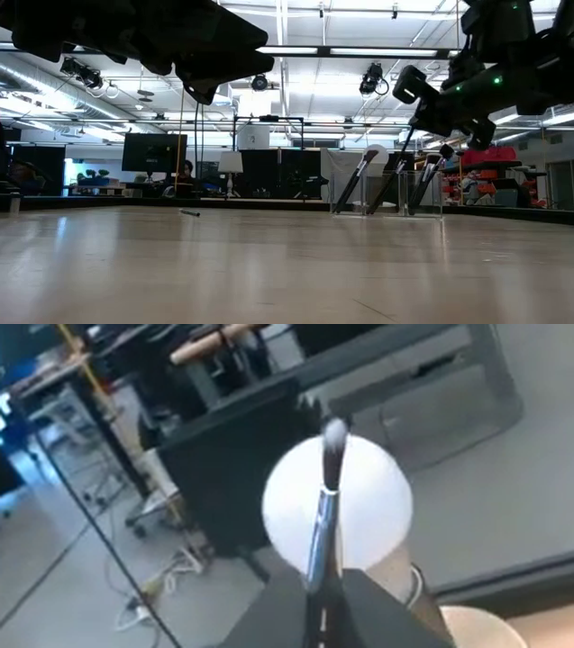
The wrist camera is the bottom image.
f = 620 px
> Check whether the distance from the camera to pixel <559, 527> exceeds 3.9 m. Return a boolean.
False
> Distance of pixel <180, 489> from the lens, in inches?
93.7 in
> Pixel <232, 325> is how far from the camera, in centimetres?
253.8 cm
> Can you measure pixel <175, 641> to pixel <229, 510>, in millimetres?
554 mm
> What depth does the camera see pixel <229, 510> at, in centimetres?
241.2 cm
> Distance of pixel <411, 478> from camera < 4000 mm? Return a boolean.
True
